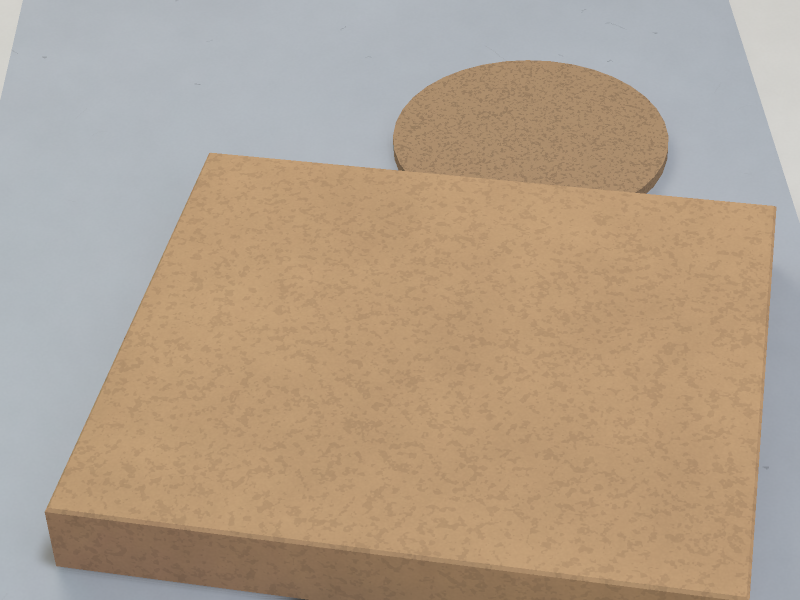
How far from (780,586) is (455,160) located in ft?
0.63

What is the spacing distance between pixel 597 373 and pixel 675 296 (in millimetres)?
39

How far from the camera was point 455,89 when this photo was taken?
2.063ft

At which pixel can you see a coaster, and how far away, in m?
(534, 128), 0.611 m

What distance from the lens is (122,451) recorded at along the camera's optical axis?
1.565 feet

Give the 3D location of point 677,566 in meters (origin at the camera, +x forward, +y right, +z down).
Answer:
(0.443, 0.065, 0.063)

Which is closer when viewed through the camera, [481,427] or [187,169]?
[481,427]

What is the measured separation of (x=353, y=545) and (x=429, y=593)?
0.88 inches

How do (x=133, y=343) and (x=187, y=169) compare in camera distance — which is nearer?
(x=133, y=343)

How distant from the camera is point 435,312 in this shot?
0.52 m

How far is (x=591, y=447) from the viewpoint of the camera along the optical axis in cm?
47.4

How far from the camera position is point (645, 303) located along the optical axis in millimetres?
516

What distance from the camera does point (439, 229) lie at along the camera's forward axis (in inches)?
21.39

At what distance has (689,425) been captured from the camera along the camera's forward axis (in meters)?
0.48

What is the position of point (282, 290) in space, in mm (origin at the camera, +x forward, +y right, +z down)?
(524, -33, -3)

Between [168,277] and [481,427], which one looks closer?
[481,427]

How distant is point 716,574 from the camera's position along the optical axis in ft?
1.45

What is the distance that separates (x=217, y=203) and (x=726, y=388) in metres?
0.16
